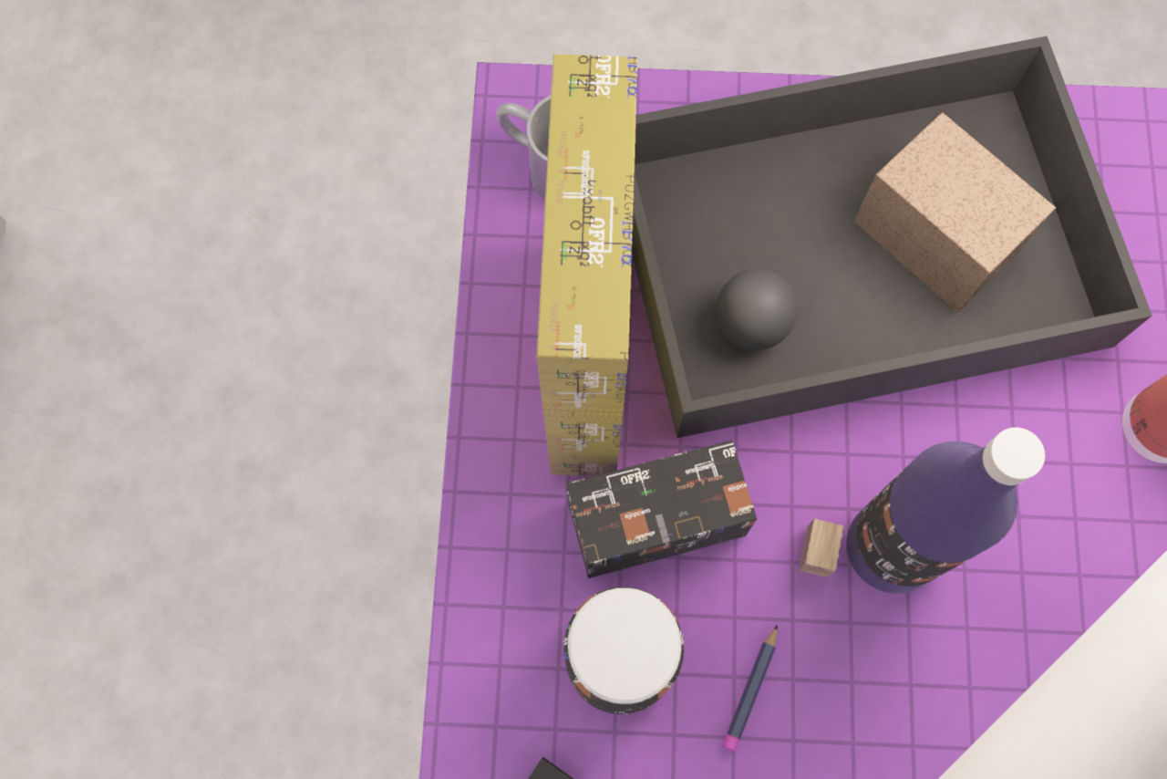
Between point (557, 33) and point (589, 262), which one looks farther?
point (557, 33)

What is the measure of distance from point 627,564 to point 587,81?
15.05 inches

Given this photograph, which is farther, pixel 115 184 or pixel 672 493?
pixel 115 184

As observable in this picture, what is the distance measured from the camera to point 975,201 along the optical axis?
3.225ft

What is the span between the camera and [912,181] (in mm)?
988

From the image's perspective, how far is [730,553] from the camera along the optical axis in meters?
0.99

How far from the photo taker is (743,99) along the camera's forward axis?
103.0cm

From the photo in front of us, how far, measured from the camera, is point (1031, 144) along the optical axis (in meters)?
1.10

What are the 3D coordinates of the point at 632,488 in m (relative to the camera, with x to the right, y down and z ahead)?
(0.037, 0.075, 0.934)

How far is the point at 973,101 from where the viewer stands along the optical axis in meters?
1.11

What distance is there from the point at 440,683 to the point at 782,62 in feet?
5.06

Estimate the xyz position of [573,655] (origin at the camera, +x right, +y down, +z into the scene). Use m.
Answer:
(-0.007, 0.187, 0.869)

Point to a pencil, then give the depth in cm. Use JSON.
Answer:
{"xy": [750, 691], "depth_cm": 94.9}

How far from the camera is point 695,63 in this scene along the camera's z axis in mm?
2189

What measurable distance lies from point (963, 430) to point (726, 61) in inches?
52.07

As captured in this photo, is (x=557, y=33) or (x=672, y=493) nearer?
(x=672, y=493)

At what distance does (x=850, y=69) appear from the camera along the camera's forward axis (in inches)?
85.99

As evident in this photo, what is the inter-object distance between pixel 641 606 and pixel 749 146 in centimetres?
44.3
